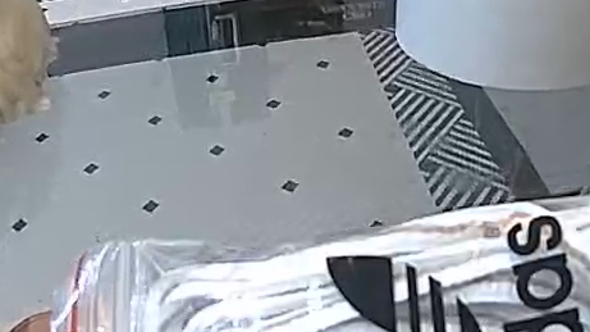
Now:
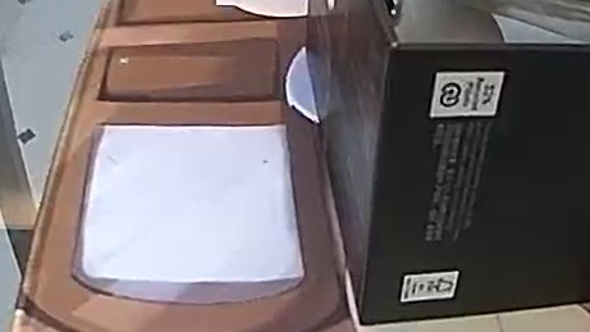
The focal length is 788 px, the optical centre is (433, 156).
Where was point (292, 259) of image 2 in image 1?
out of view
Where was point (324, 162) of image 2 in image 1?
out of view
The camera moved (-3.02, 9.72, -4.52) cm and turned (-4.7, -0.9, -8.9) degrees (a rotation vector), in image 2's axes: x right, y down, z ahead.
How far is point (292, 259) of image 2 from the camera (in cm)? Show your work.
Match in image 1: out of view, so can't triangulate
Depth by eye ≈ 19.2 cm
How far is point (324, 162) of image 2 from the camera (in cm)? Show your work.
Match in image 1: out of view, so can't triangulate
Depth by eye ≈ 22.3 cm
